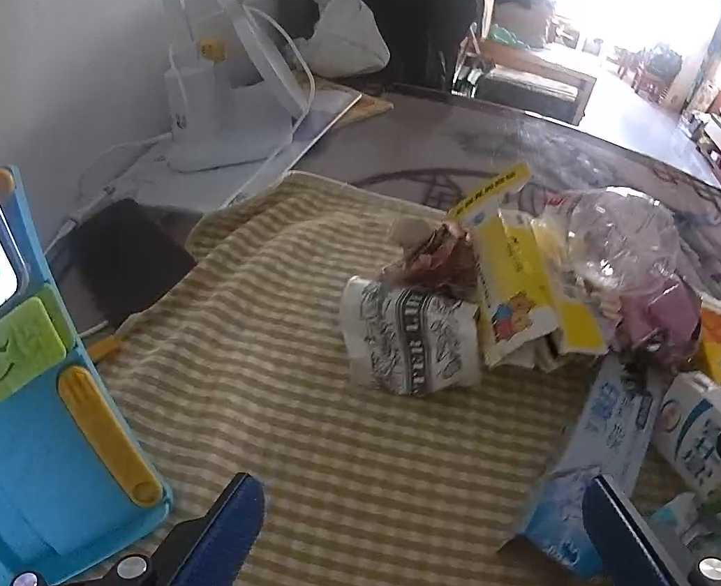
Operator: Which is closer to where the photo was taken from, the yellow carton @ <522, 293> or the white fan @ <215, 91>?
1. the white fan
2. the yellow carton
Robot: 2
Operator: Which is closer to where the photo was taken from, the striped cloth @ <320, 453> or pixel <511, 21>?
1. the striped cloth @ <320, 453>
2. pixel <511, 21>
Robot: 1
Operator: Which is closer to where the photo was taken from, the black-patterned white pack @ <410, 342> or pixel <659, 199>?
1. pixel <659, 199>
2. the black-patterned white pack @ <410, 342>
Robot: 2
Operator: Which is closer to where the photo was taken from, pixel <402, 9> or pixel <173, 102>?
1. pixel <173, 102>
2. pixel <402, 9>
Robot: 1
